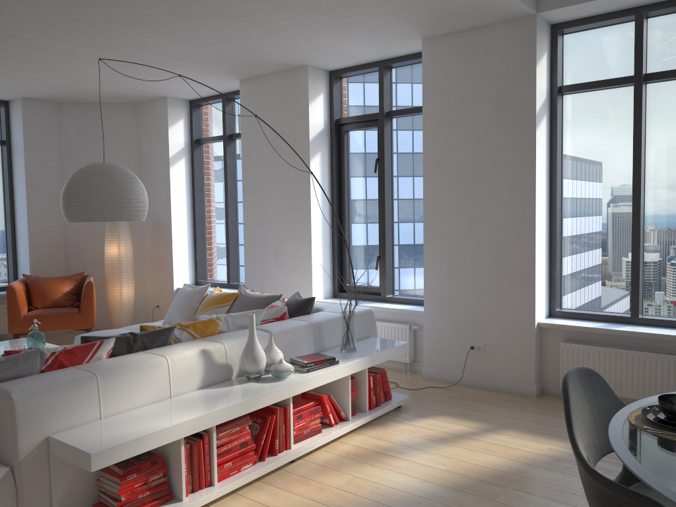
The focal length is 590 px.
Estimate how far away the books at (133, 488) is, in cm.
286.8
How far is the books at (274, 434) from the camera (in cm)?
349.0
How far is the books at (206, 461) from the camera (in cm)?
309.9
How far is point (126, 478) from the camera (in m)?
2.850
